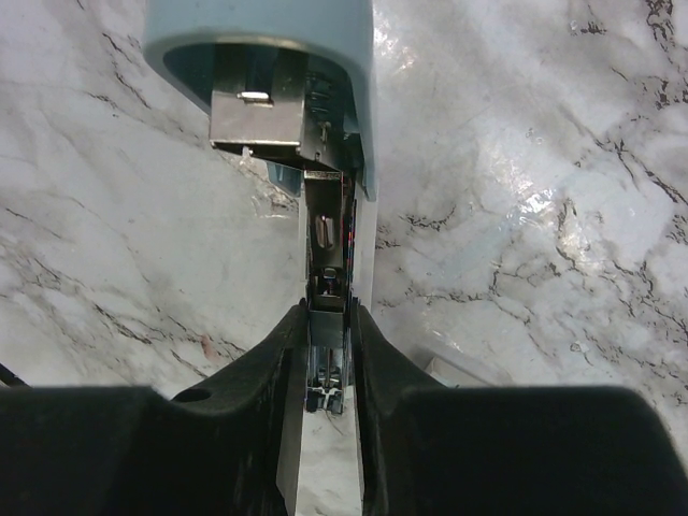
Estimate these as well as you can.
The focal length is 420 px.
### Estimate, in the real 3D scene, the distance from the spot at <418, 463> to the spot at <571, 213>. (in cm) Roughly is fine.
about 15 cm

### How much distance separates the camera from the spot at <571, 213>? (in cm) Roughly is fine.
about 16 cm

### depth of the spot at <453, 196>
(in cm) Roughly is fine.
about 16 cm

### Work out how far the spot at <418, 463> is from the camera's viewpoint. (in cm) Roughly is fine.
about 3 cm

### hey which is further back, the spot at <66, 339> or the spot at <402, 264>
the spot at <66, 339>

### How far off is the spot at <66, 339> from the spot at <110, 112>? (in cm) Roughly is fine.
about 11 cm

